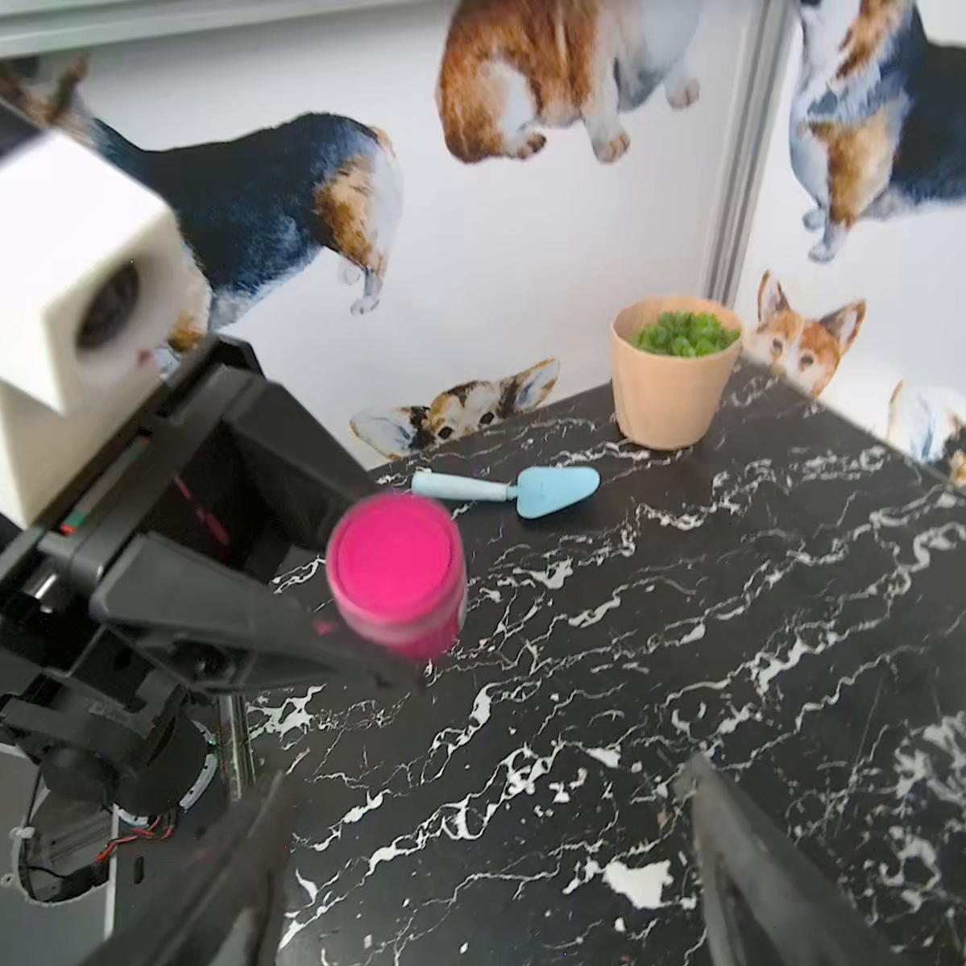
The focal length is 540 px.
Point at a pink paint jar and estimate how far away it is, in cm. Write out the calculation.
Location: (395, 545)
Edge pixels: (327, 577), (466, 577)
Size in the image = 466 - 327 = 139 px
True size ≈ 3.0 cm
Distance from the camera = focal length × true size / size in the image = 540 × 3.0 / 139 = 11.7 cm
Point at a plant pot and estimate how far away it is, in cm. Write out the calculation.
Location: (669, 391)
Edge pixels: (612, 372), (729, 374)
Size in the image = √((729 - 612)² + (374 - 372)²) = 117 px
True size ≈ 11.6 cm
Distance from the camera = focal length × true size / size in the image = 540 × 11.6 / 117 = 53.5 cm
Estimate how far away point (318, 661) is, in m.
0.131
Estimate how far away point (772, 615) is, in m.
0.460
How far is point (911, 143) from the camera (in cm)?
52.2
